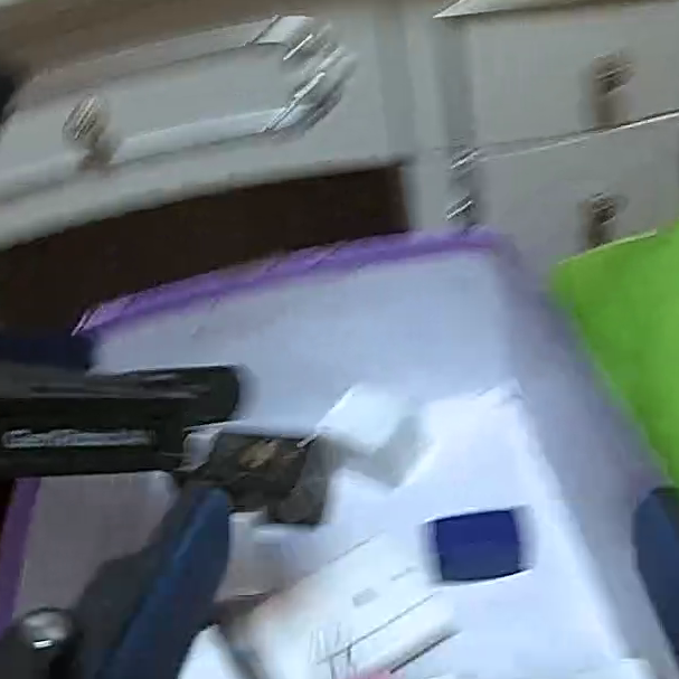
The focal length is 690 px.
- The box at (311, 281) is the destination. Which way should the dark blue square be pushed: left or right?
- left
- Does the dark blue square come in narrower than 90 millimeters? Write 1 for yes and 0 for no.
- 1
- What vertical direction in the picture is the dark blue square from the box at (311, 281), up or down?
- down
